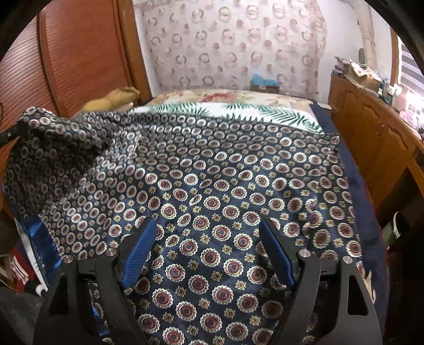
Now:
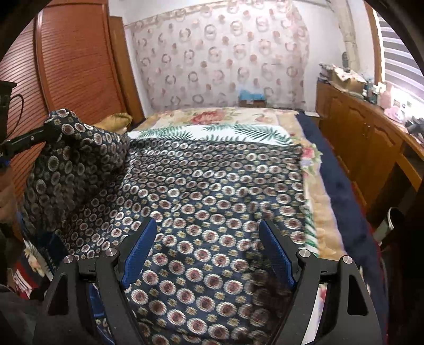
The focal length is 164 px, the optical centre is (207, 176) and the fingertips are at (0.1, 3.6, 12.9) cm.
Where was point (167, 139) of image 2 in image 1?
[180, 115]
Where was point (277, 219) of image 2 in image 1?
[327, 224]
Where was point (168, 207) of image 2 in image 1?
[184, 198]
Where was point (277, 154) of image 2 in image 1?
[314, 142]
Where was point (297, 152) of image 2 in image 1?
[335, 143]
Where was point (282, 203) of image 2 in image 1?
[330, 202]
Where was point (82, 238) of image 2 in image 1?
[73, 233]
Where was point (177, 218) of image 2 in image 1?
[198, 215]
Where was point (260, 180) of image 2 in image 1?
[299, 171]
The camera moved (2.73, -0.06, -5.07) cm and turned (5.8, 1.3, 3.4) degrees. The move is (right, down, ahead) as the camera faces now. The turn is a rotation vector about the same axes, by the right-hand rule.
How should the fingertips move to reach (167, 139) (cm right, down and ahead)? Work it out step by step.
Same point in image 1: (180, 115)
Lens distortion: small
With the camera's turn undone = (180, 115) rotated by (-5.8, -1.3, -3.4) degrees = (174, 135)
Shift in x = 174 - 167 = 7 px, too small to triangulate
Depth by eye ≈ 35.0 cm
Right of the camera ≈ -9.0 cm
Down from the camera ≈ -8.0 cm
Offset = (right, down, depth) - fingertips = (-9.0, -8.0, 35.0) - (0.1, 3.6, 12.9) = (-9.1, -11.6, 22.1) cm
Between the fingers? no
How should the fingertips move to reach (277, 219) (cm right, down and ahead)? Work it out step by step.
Same point in image 1: (327, 224)
Lens distortion: too large to triangulate
Depth by eye ≈ 15.3 cm
Right of the camera ≈ 7.2 cm
Down from the camera ≈ 4.5 cm
Offset = (right, down, depth) - fingertips = (7.2, 4.5, 15.3) - (0.1, 3.6, 12.9) = (7.1, 0.9, 2.4) cm
Between the fingers? no
